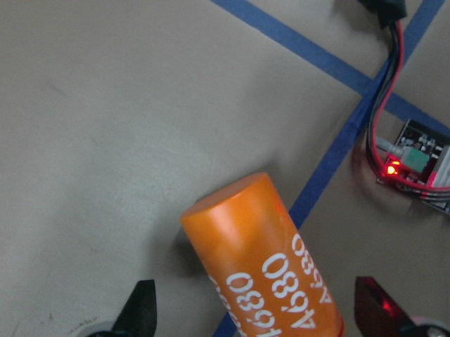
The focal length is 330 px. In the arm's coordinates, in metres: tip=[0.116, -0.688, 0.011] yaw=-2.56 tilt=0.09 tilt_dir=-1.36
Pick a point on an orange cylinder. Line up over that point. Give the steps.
Orange cylinder: pixel (241, 231)
Where the gripper would land: (252, 286)
Error right in the image ≈ -0.006 m
Error up in the image ≈ 0.034 m
Image right, in the arm's axes = (cos(yaw), sin(yaw)) = (cos(-2.56), sin(-2.56)) = (-0.836, -0.549)
Image up, in the arm's axes = (-sin(yaw), cos(yaw)) = (0.549, -0.836)
Move = error right × image right + error up × image up = -0.006 × (-0.836, -0.549) + 0.034 × (0.549, -0.836) = (0.024, -0.025) m
Target = tip + move = (0.116, -0.688) + (0.024, -0.025) = (0.140, -0.713) m
Length of the move = √(0.024² + (-0.025)²) = 0.035 m
Lined up before the move (within 0.02 m)? 0.035 ≥ 0.02, so no
